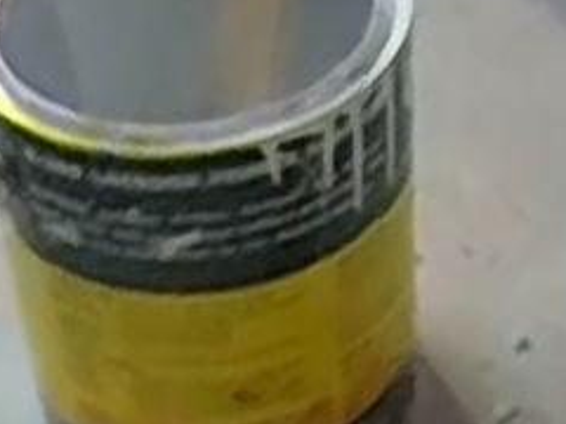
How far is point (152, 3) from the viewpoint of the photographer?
28.28 inches

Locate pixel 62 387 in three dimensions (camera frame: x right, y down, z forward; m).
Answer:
(-0.085, 0.068, 0.701)

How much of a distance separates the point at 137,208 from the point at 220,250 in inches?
1.27

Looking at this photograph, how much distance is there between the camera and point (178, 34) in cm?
72.2

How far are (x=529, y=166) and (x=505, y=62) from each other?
0.080 metres

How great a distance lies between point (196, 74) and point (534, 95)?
24.3 cm

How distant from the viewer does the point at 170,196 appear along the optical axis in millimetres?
606

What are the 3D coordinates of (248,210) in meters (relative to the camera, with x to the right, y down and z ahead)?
(-0.011, 0.000, 0.607)

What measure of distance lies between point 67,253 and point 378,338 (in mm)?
133

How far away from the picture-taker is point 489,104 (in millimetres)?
899

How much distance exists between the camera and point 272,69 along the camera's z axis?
2.205 feet

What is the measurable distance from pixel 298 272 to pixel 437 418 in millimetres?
145

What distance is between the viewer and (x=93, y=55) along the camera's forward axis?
731mm

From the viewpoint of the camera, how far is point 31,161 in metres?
0.617

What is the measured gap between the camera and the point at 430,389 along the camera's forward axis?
764mm

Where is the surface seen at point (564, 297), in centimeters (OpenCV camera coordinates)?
(12.6, 3.9, 79.4)

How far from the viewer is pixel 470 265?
32.40 inches
